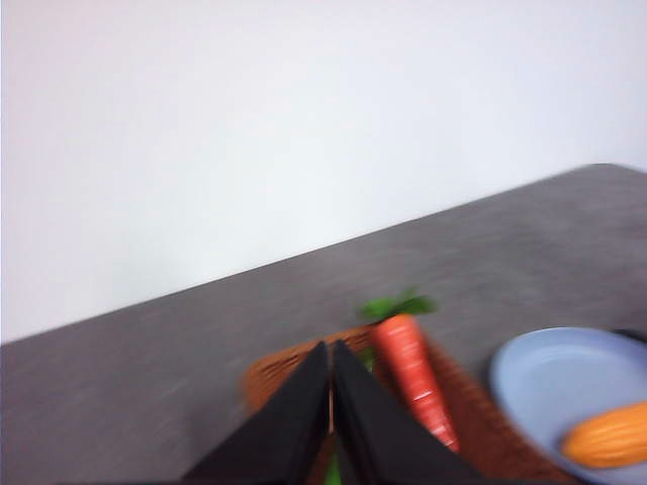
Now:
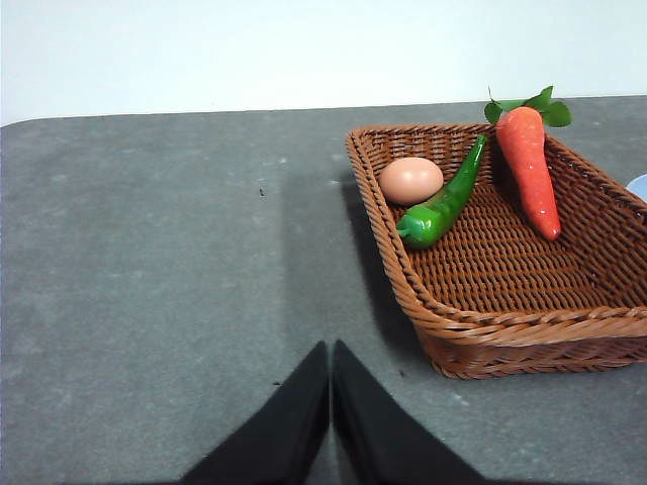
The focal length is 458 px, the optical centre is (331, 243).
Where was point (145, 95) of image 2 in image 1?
[11, 323]
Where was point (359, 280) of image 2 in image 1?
out of view
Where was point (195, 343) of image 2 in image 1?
out of view
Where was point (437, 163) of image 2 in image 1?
hidden
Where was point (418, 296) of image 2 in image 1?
out of view
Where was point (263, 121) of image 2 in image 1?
[149, 320]
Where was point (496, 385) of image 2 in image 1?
out of view
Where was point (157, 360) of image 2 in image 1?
out of view
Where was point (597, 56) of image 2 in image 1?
[441, 180]
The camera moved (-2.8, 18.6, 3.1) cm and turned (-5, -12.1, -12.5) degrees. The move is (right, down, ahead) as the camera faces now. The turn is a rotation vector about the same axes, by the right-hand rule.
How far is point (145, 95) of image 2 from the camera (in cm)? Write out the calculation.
Same point in image 1: (11, 323)
Lens distortion: small
With the camera's turn undone = (11, 323) rotated by (5, 12.1, 12.5) degrees = (135, 223)
Parallax in y = 223 - 95 = 128 px
Pixels from centre = 223 - 243 = -20 px
Depth = (focal length · move down - pixels from centre · move ahead) / parallax = (458 · 18.6 - (-20) · 3.1) / 128 = (8518.8 - (-62)) / 128 = 8580.8 / 128 = 67.0 cm
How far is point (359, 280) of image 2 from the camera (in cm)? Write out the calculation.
Same point in image 1: out of view, so can't triangulate
Depth ≈ 35.3 cm
